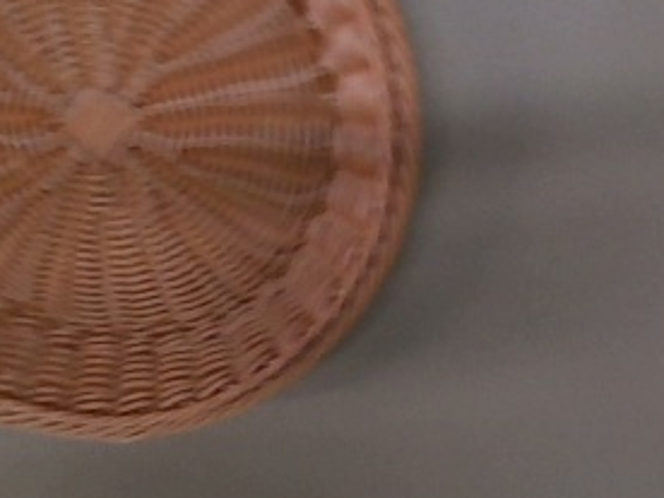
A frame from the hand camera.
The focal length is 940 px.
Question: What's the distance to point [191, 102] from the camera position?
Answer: roughly 0.454 m

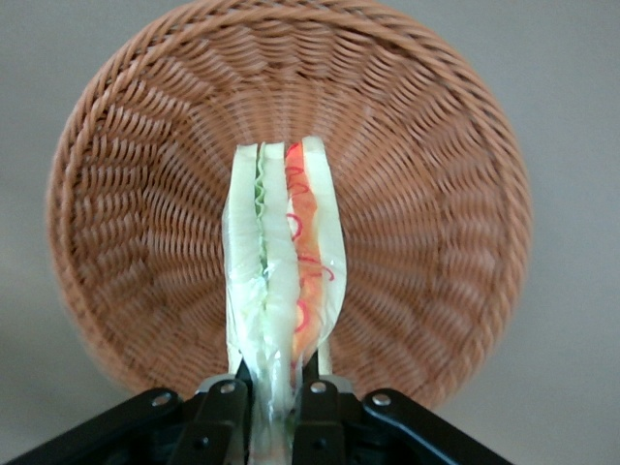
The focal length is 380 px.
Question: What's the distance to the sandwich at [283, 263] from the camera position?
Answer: roughly 0.142 m

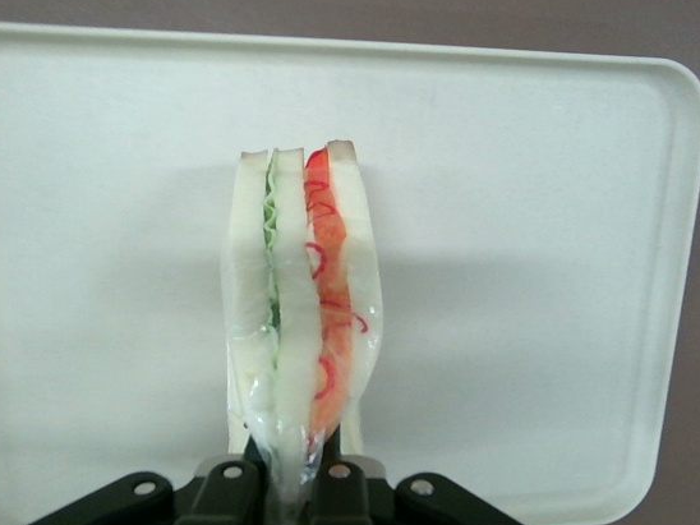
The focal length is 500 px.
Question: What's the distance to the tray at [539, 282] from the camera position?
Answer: roughly 0.274 m

